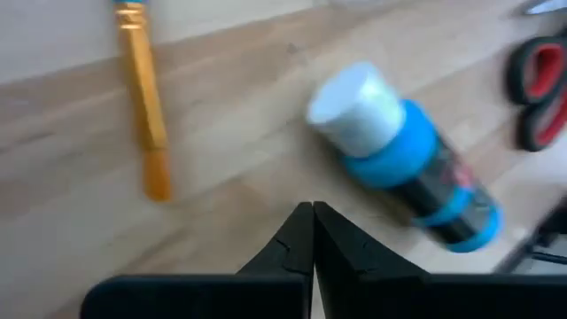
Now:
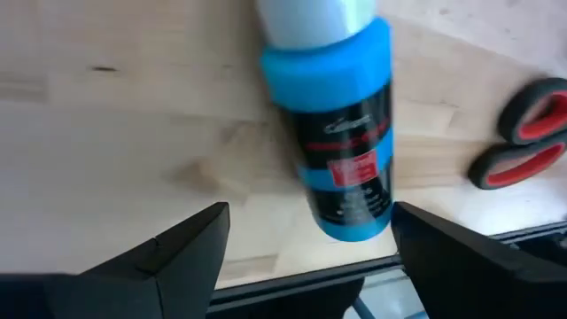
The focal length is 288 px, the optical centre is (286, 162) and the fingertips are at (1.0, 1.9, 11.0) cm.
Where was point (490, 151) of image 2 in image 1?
[522, 117]
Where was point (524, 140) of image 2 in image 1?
[540, 96]
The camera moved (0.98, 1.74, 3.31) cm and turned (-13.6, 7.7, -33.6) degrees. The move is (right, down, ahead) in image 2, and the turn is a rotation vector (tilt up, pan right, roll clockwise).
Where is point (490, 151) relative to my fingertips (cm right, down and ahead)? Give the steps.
Same point in image 1: (522, 117)
Lens distortion: small, but the shift is too small to rely on once the turn is undone
Depth by eye: about 17.1 cm
Right of the camera: about 12.3 cm
Down from the camera: about -0.7 cm
From the fingertips = (right, down, depth) - fingertips = (12.3, -0.7, 17.1) - (1.0, 1.9, 11.0) = (11.3, -2.6, 6.1) cm
If I closed now, would that point be between the fingertips? no
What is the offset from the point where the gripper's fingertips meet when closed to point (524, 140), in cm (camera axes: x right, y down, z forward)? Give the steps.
Same point in image 1: (540, 96)
Lens distortion: small
Without the rotation = (540, 96) rotated by (13.6, -7.7, 33.6) degrees = (497, 168)
Shift in y = 168 - 140 = 28 px
Pixels from centre = 168 - 162 = 6 px
Depth = (focal length * move down - pixels from centre * move ahead) / shift = (288 * 1.74 - 6 * 3.31) / 28 = (501.12 - 19.86) / 28 = 481.26 / 28 = 17.2 cm
Right of the camera: about 14.4 cm
Down from the camera: about -1.3 cm
From the fingertips = (right, down, depth) - fingertips = (14.4, -1.3, 17.2) - (1.0, 1.9, 11.0) = (13.4, -3.2, 6.2) cm
If I closed now, would that point be between the fingertips? no
